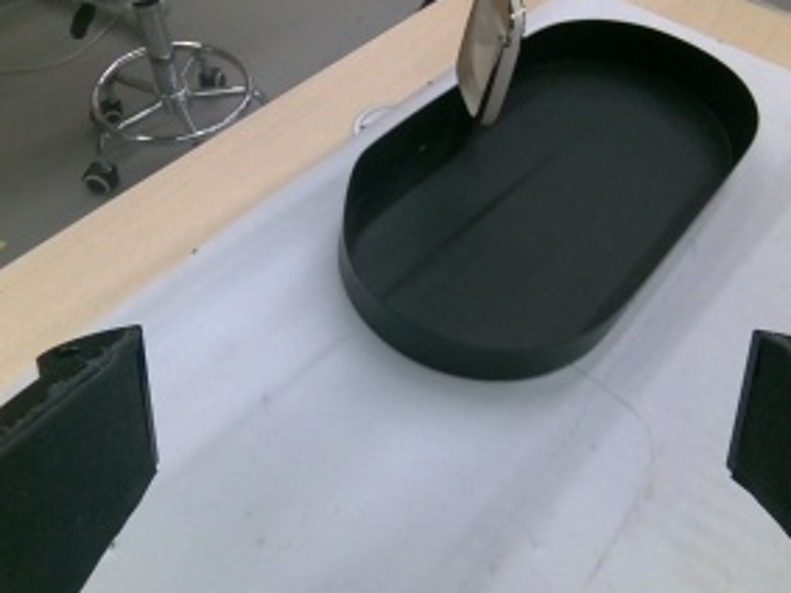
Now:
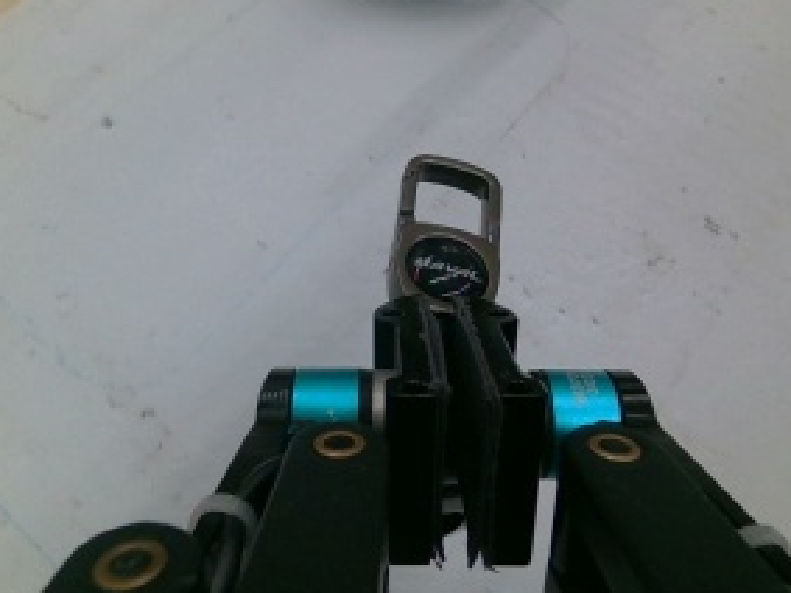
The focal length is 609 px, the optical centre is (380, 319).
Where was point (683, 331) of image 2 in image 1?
out of view
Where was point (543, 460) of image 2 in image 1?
on the gripper
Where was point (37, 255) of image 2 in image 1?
out of view
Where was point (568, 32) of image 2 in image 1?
[650, 428]
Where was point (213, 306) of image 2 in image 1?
out of view
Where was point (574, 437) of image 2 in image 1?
on the gripper
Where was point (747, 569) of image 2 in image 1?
on the gripper
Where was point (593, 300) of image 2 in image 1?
out of view
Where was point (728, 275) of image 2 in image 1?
out of view
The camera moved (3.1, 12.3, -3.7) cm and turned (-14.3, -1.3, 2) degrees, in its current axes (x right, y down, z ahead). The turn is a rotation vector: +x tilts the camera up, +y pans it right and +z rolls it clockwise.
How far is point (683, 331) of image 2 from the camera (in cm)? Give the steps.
In image 1: out of view, so can't triangulate
Depth by eye ≈ 25.4 cm
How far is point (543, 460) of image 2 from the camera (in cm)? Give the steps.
In image 1: it moves with the camera, so can't triangulate
Depth by eye ≈ 8.4 cm
